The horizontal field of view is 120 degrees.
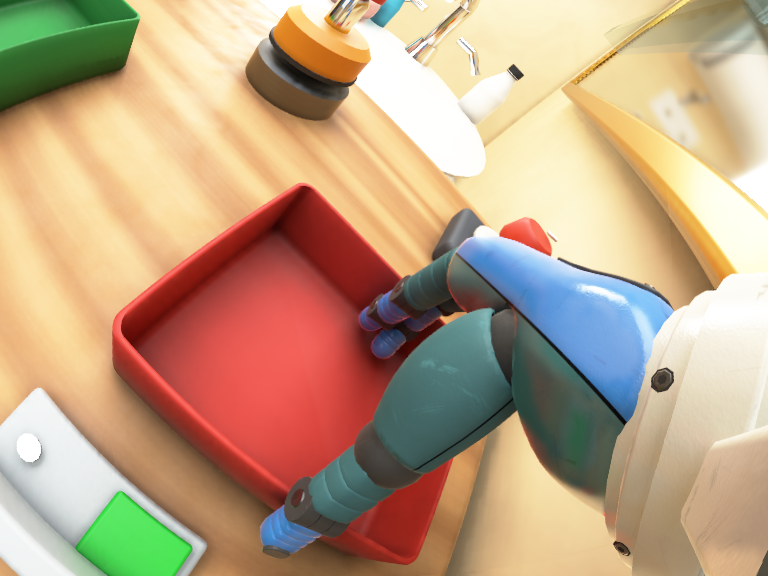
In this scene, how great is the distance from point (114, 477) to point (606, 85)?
38.02 inches

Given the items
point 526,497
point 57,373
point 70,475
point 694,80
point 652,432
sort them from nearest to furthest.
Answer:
point 652,432, point 70,475, point 57,373, point 526,497, point 694,80

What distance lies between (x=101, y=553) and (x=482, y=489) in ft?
0.79

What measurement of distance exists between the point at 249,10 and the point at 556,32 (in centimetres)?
203.4

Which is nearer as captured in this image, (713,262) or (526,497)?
(713,262)

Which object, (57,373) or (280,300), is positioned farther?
(280,300)

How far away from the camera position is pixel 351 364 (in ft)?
0.68

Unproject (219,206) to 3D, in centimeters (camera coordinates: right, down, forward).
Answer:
(-9.8, -4.8, 19.9)

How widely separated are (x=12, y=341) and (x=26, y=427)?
41 mm

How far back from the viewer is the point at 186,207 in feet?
0.60

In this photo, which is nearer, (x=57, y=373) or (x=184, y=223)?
(x=57, y=373)

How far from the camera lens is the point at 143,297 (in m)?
0.11

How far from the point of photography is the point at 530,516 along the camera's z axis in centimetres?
18.7

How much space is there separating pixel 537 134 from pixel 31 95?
1.35 metres

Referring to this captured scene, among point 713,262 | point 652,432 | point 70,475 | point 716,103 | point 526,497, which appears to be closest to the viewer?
point 652,432

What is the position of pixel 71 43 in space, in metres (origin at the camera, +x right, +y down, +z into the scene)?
(-0.186, -0.145, 0.126)

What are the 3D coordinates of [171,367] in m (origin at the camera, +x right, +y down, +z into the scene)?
(-0.094, 0.035, 0.140)

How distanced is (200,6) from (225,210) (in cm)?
29.0

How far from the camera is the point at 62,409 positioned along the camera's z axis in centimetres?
10.1

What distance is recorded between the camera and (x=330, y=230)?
0.20 meters

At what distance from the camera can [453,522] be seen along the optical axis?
0.20 m

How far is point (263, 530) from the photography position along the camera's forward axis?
10.4cm

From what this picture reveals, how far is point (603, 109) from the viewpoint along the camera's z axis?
480mm
